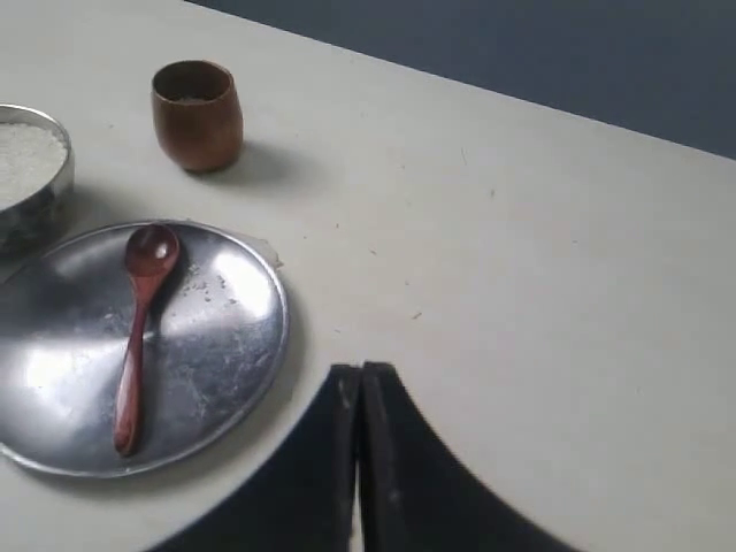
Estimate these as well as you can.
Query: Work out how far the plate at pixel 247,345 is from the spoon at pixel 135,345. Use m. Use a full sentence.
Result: Taking depth into account, the plate at pixel 247,345 and the spoon at pixel 135,345 are 0.072 m apart.
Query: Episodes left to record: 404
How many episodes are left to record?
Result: 404 episodes
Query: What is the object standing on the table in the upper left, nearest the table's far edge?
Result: A brown wooden-looking cup
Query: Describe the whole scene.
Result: A pale tabletop holds a round metal plate with a reddish-brown spoon on it, a brown wooden-looking cup, and a metal container of white grains that is partly out of view. The right side of the table is mostly bare, and a dark gripper reaches in from the bottom.
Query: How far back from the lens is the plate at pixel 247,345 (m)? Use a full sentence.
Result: The plate at pixel 247,345 appears at a camera distance of 0.388 m.
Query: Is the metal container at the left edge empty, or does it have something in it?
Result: It has something white and grainy in it, like rice.
